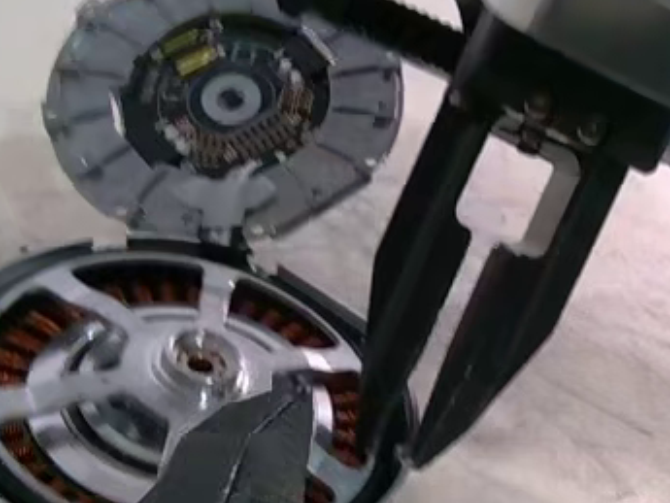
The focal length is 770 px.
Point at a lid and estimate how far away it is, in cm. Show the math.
Pixel: (206, 111)
Endpoints: (86, 5), (334, 202)
Size in pixels = √((334 - 86)² + (202 - 5)²) = 317 px
Real size ≈ 6.8 cm
Depth = focal length × real size / size in pixels = 770 × 6.8 / 317 = 16.5 cm
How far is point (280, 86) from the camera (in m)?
0.173
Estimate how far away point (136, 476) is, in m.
0.138
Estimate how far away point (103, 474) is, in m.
0.135
